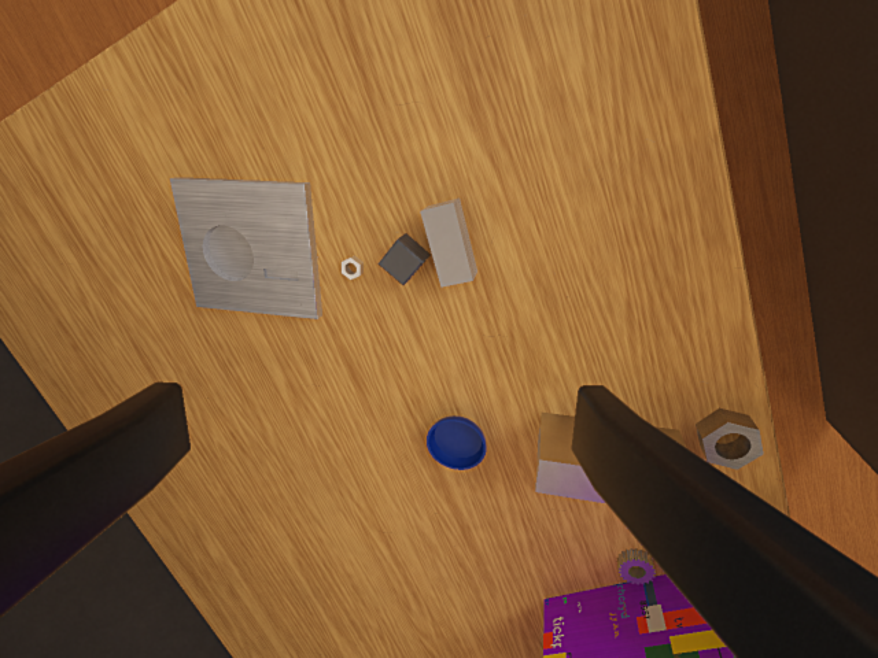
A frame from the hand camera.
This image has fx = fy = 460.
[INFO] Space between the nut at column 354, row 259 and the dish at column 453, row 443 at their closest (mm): 146
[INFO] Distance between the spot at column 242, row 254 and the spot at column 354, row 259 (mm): 106
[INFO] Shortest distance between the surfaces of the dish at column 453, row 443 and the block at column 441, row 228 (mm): 126
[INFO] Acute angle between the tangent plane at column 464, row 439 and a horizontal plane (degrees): 0
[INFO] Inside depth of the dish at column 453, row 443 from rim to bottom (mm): 10
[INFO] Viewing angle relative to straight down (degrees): 26
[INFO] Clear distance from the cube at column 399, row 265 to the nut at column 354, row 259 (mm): 22
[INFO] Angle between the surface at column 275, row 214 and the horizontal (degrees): 0
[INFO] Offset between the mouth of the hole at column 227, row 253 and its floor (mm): 8
